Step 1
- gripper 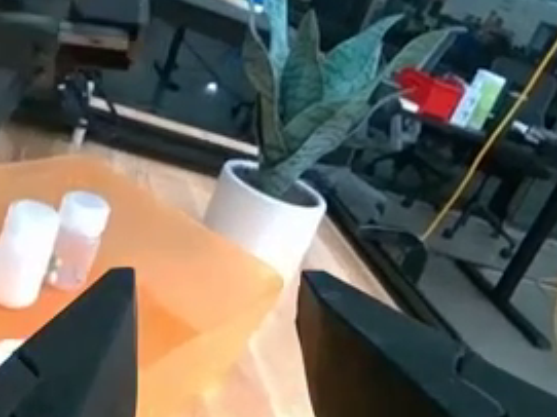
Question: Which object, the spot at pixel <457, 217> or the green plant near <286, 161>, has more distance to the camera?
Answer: The spot at pixel <457, 217>.

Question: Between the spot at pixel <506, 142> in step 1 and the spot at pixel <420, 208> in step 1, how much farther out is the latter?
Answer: 0.7 meters.

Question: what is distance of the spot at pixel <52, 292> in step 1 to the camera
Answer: 0.4 meters.

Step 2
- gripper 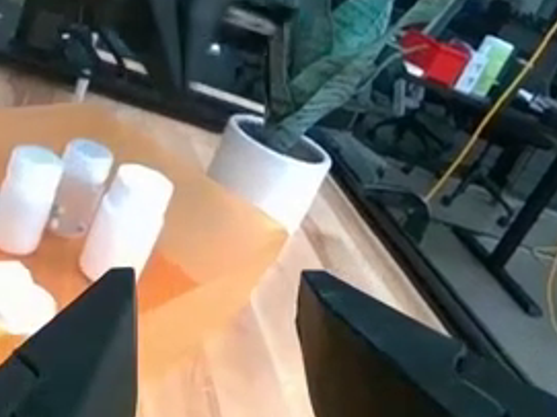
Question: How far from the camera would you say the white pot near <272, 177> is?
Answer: 0.5 meters.

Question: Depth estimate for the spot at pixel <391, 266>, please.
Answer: 0.6 meters.

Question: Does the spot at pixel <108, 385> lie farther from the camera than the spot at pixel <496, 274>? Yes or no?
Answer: No.

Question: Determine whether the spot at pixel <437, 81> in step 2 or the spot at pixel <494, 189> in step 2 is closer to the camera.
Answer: The spot at pixel <437, 81> in step 2.

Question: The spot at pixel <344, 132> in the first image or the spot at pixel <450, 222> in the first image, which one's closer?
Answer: The spot at pixel <344, 132> in the first image.

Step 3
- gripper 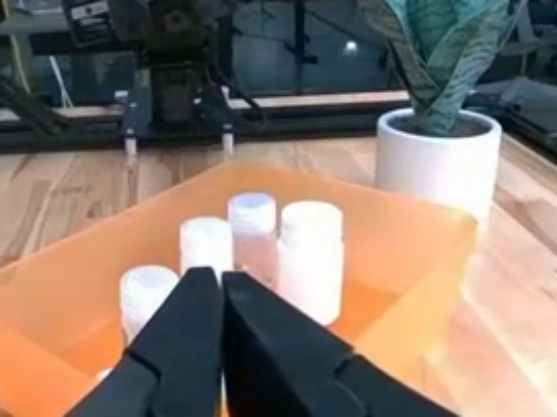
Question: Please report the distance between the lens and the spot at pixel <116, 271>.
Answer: 0.4 meters.

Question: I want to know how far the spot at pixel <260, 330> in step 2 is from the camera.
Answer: 0.4 meters.

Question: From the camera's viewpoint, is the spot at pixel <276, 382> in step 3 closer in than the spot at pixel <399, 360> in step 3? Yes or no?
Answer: Yes.

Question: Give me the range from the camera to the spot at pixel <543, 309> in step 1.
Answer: 3.6 meters.

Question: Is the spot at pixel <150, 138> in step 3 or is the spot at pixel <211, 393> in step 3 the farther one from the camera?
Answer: The spot at pixel <150, 138> in step 3.

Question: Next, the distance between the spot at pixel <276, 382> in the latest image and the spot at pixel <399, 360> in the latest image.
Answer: 0.3 meters.

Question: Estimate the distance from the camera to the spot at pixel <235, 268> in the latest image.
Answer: 0.5 meters.

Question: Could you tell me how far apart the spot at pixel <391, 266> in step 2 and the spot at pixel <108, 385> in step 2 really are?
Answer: 0.6 meters.

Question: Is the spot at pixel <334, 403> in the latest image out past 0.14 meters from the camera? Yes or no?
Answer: No.

